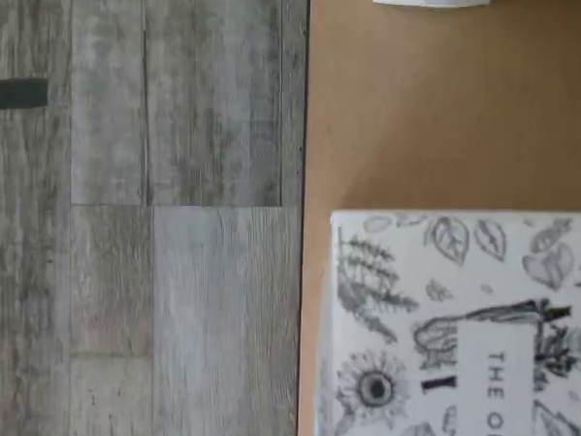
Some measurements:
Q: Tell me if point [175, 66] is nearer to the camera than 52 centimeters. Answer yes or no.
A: yes
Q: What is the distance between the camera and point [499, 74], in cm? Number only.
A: 29.3
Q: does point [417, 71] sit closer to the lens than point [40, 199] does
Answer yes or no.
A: yes
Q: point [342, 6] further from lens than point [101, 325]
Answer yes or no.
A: no
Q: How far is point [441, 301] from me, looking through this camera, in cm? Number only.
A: 11.5
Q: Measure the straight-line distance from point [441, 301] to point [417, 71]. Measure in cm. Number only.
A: 20.5
